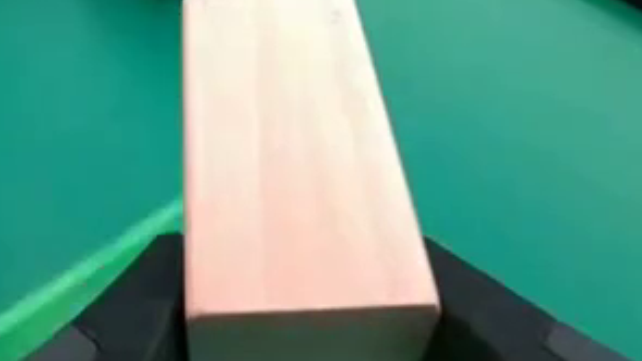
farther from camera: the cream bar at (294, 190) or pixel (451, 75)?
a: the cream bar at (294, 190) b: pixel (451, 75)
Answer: b
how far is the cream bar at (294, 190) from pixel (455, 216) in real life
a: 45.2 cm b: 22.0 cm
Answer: b
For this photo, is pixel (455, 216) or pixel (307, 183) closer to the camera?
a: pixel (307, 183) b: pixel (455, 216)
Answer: a
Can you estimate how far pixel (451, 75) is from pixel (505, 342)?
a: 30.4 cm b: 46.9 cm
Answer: a
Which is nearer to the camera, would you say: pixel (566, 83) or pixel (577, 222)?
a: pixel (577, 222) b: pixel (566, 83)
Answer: a
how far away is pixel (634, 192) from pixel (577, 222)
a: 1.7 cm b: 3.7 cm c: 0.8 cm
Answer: b
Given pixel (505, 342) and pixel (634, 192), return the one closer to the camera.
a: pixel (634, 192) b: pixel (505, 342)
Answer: b
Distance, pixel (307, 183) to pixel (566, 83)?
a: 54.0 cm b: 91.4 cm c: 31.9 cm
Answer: c
